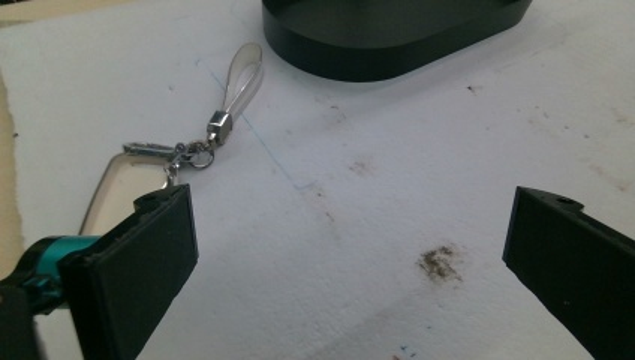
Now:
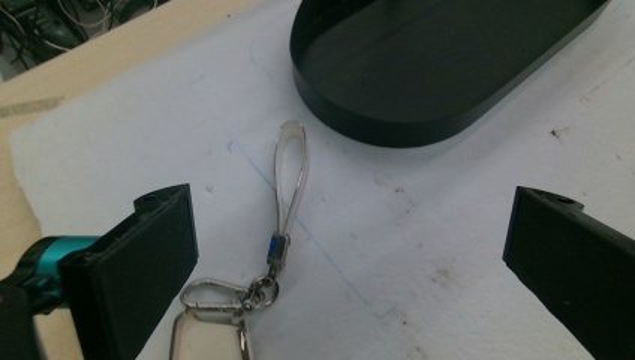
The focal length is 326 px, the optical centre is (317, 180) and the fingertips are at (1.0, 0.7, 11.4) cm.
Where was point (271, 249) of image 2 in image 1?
[212, 119]
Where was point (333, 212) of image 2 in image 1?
[275, 115]
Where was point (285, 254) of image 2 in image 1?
[225, 131]
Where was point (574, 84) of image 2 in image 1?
[491, 61]
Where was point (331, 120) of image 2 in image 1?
[286, 50]
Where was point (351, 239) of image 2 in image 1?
[286, 133]
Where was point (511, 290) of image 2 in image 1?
[416, 183]
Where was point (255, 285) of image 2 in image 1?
[192, 146]
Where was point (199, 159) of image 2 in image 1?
[168, 68]
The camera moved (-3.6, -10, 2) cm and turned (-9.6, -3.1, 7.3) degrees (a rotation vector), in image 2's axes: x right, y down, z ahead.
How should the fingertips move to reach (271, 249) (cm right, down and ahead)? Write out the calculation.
Match in image 1: (212, 119)
Lens distortion: small
Without the rotation = (212, 119) rotated by (9.6, 3.1, -7.3) degrees = (217, 75)
Disparity in y = 75 - 249 = -174 px
Pixels from centre = 75 - 180 = -105 px
Depth = (focal length · move down - pixels from centre · move ahead) / disparity = (326 · (-10) - (-105) · 2) / (-174) = (-3260 - (-210)) / (-174) = -3050 / (-174) = 17.5 cm
Right of the camera = (x - centre x) · depth / focal length = (271 - 317) · 17.5 / 326 = -2.5 cm
Down from the camera = (y - centre y) · depth / focal length = (249 - 180) · 17.5 / 326 = 3.7 cm
From the fingertips = (right, down, depth) - fingertips = (-2.5, 3.7, 17.5) - (1.0, 0.7, 11.4) = (-3.5, 3.0, 6.1) cm
Between the fingers? no
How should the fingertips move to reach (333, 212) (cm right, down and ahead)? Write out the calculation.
Match in image 1: (275, 115)
Lens distortion: small
Without the rotation = (275, 115) rotated by (9.6, 3.1, -7.3) degrees = (279, 62)
Disparity in y = 62 - 212 = -150 px
Pixels from centre = 62 - 180 = -118 px
Depth = (focal length · move down - pixels from centre · move ahead) / disparity = (326 · (-10) - (-118) · 2) / (-150) = (-3260 - (-236)) / (-150) = -3024 / (-150) = 20.2 cm
Right of the camera = (x - centre x) · depth / focal length = (333 - 317) · 20.2 / 326 = 1.0 cm
Down from the camera = (y - centre y) · depth / focal length = (212 - 180) · 20.2 / 326 = 2.0 cm
From the fingertips = (right, down, depth) - fingertips = (1.0, 2.0, 20.2) - (1.0, 0.7, 11.4) = (0.0, 1.3, 8.8) cm
Between the fingers? no
